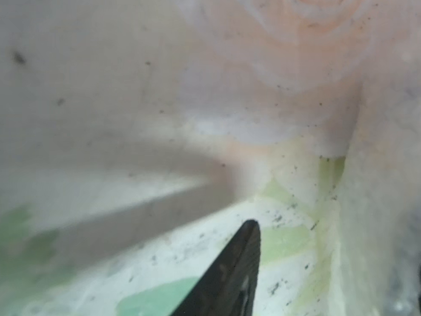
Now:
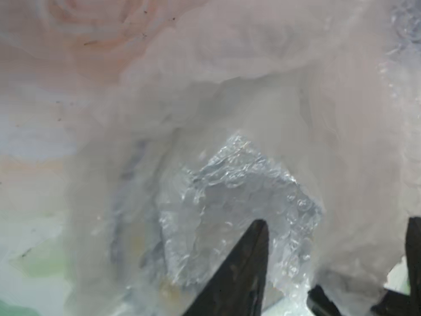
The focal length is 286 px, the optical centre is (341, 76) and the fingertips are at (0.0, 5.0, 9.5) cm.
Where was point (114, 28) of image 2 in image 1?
[332, 11]
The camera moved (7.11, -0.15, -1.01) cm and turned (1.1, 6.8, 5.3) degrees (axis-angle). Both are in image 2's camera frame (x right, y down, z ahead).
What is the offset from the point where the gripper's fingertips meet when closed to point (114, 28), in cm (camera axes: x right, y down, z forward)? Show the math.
In image 1: (332, 11)
Lens distortion: small
With the camera's turn undone = (332, 11) rotated by (-1.1, -6.8, -5.3) degrees = (292, 19)
Shift in x = 292 − 114 = 178 px
Pixels from centre = 292 − 341 = -49 px
Depth = (focal length × move right − pixels from centre × move ahead) ÷ shift = (286 × 7.11 − (-49) × (-1.01)) ÷ 178 = (2033.46 − 49.49) ÷ 178 = 1983.97 ÷ 178 = 11.1 cm
Right of the camera ≈ -8.8 cm
Down from the camera ≈ -1.7 cm
Offset = (right, down, depth) − fingertips = (-8.8, -1.7, 11.1) − (0.0, 5.0, 9.5) = (-8.8, -6.7, 1.6) cm
Would closing now pinch that exact spot? no
